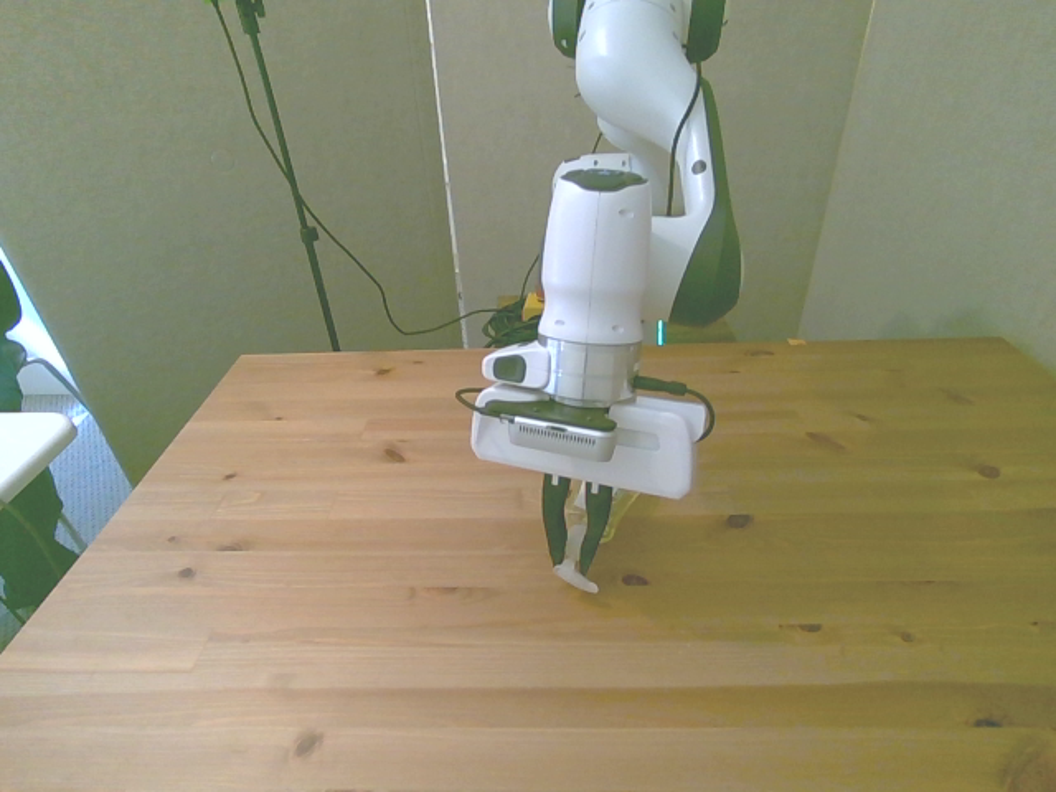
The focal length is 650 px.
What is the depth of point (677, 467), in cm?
52.2
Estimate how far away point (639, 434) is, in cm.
53.0
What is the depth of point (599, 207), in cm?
47.6
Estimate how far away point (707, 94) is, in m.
0.616
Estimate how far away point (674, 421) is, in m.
0.514
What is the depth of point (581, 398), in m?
0.514
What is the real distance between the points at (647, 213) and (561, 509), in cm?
26.2
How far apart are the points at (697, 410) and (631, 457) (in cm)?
6.6
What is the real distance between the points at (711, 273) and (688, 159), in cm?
13.1
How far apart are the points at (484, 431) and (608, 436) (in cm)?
11.4
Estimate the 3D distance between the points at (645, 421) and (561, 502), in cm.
11.3
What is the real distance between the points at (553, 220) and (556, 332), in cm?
8.7
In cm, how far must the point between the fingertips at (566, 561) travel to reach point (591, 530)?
4.8
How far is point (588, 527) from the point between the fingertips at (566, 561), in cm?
5.1
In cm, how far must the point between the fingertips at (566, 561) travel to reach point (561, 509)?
5.8
